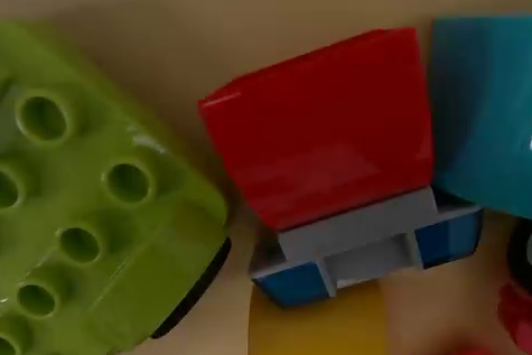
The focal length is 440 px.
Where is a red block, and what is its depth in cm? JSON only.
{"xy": [320, 134], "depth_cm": 7.0}
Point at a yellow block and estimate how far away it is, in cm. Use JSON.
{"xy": [318, 354], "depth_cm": 9.5}
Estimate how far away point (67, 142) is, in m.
0.075
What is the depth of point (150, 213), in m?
0.080
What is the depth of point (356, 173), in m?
0.075
